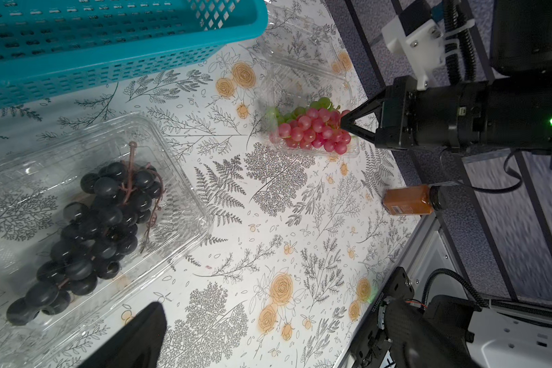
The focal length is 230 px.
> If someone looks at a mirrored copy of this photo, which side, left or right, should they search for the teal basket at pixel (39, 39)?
right
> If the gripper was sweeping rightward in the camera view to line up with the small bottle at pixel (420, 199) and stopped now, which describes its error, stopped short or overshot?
stopped short
